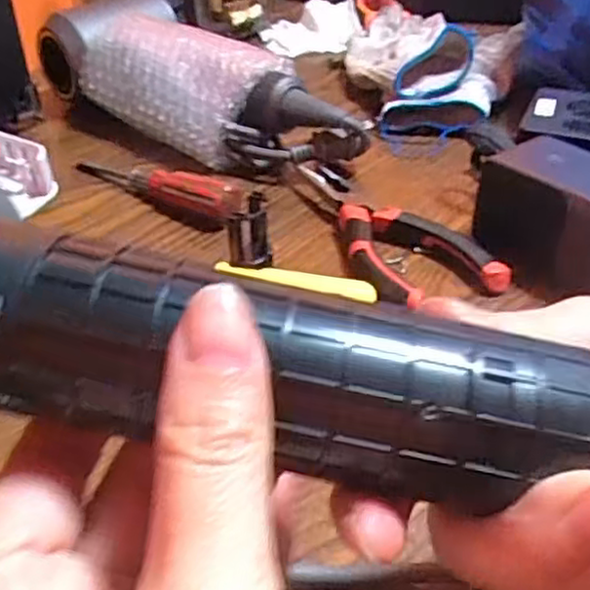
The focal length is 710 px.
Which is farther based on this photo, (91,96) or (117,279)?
(91,96)

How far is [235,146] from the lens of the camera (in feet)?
1.548

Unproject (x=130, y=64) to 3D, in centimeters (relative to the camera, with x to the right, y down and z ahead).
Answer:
(-11.8, -16.4, 50.5)

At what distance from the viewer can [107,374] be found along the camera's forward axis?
5.44 inches

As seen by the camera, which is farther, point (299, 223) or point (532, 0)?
point (532, 0)

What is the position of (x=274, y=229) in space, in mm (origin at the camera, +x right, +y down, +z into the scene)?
(-13, -39, 429)

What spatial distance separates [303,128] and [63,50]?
209 millimetres

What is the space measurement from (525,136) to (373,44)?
25.9 centimetres

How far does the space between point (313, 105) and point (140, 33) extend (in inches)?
6.05

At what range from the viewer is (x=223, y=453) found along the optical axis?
10.5cm

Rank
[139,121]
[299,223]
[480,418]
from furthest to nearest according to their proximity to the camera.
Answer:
[139,121], [299,223], [480,418]

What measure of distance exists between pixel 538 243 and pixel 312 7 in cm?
47.6

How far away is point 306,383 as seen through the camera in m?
0.121

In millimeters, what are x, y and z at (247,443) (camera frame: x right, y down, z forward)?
(-7, 23, 107)

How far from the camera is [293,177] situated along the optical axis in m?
0.474

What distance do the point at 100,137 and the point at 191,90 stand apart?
3.80 inches

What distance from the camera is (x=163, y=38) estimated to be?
510 mm

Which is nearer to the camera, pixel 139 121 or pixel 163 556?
pixel 163 556

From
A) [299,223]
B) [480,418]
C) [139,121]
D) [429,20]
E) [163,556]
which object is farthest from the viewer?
[429,20]

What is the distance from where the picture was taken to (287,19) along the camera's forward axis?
0.741 meters

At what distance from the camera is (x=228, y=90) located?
0.465 meters

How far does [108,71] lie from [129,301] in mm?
419

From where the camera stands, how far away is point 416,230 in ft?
1.336
